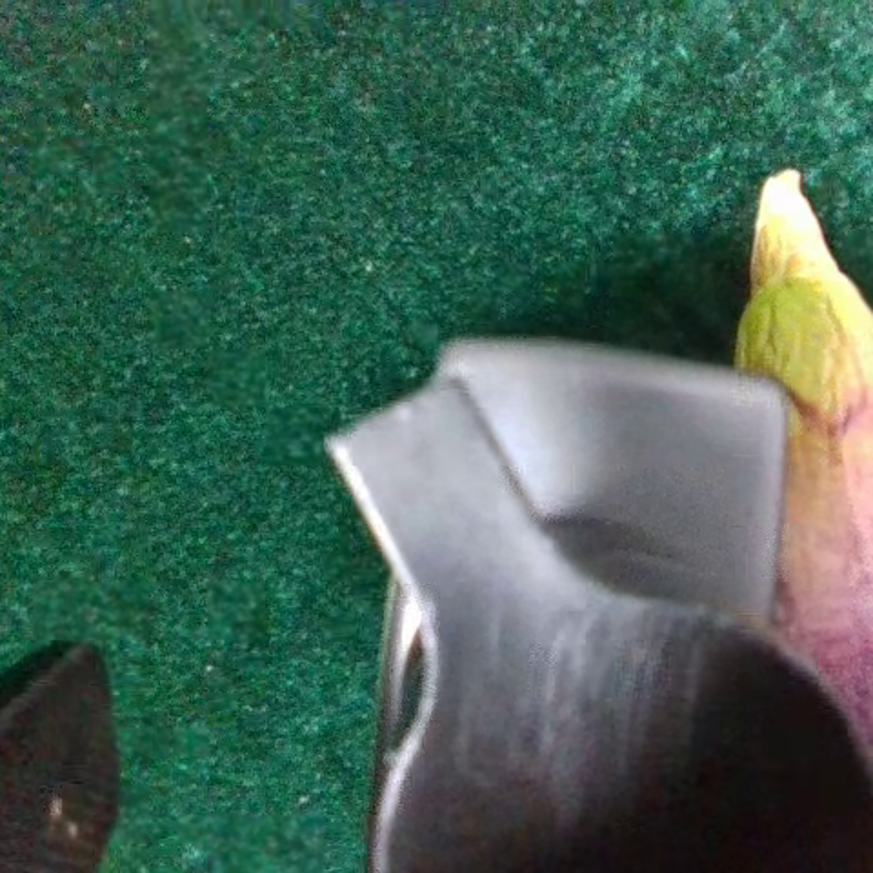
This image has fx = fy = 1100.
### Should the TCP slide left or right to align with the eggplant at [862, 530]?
Right

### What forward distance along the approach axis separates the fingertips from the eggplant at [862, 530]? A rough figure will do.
3 cm

